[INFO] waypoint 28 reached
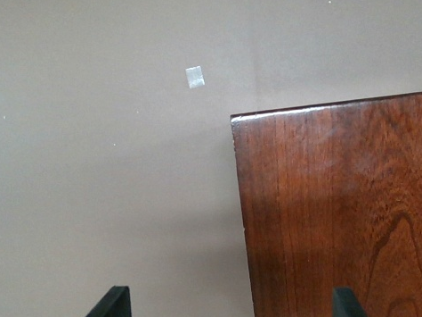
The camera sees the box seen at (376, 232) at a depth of 32.4 centimeters.
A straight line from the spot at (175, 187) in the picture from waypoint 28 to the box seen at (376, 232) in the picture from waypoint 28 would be 32.0 centimeters long.
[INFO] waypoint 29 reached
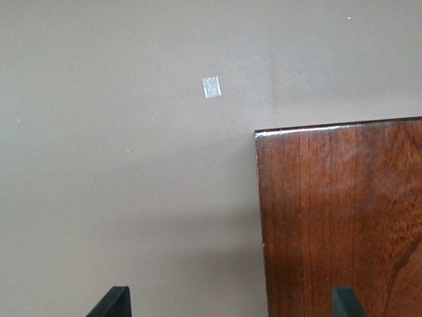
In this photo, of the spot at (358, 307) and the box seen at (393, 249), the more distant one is the box seen at (393, 249).
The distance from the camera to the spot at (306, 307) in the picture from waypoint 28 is 33.7 centimeters.
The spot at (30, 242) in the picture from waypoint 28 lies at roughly 59.1 centimeters from the camera.
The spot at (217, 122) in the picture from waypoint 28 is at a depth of 54.4 centimeters.
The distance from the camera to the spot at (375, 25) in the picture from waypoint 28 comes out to 50.7 centimeters.
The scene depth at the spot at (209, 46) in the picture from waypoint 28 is 53.7 centimeters.
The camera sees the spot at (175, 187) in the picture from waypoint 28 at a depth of 55.8 centimeters.
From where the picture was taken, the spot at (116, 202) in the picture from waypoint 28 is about 56.9 centimeters away.
